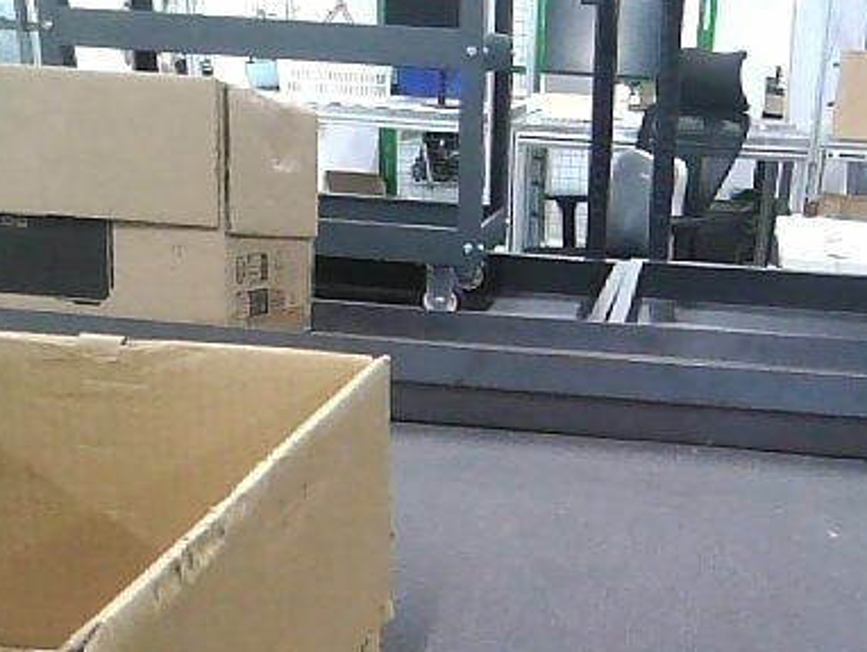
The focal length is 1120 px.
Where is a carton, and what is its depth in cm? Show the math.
Position in the image: (153, 198)
Edge pixels: (69, 310), (85, 74)
Apparent size = sqrt((85 - 69)^2 + (310 - 74)^2) = 237 px
Real size ≈ 21.5 cm
Depth = focal length * real size / apparent size = 1120 * 21.5 / 237 = 101.6 cm
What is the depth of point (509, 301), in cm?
181.9
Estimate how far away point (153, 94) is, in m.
1.01
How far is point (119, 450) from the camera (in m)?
0.61
